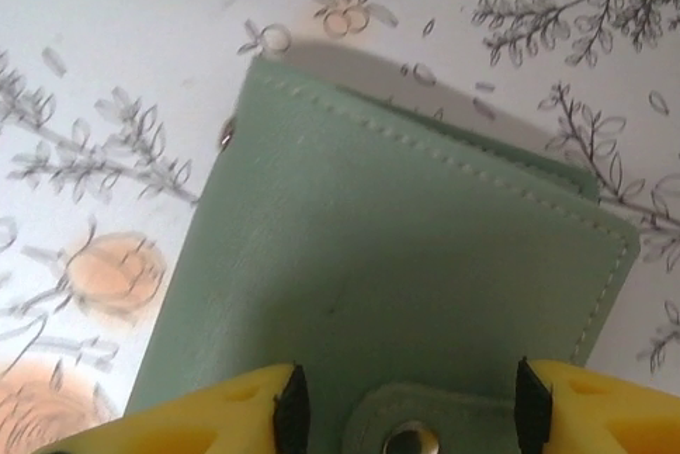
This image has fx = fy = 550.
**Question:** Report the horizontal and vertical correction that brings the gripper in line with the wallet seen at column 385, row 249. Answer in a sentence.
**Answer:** Go 0.5 centimetres left and 1.8 centimetres up.

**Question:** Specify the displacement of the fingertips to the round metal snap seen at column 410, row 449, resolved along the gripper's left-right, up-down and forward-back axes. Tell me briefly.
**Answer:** 0.1 centimetres left, 1.6 centimetres down and 0.1 centimetres forward, gripper frame.

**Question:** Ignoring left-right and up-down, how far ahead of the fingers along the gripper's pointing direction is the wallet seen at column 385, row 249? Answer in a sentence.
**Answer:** I'd say 1.4 centimetres.

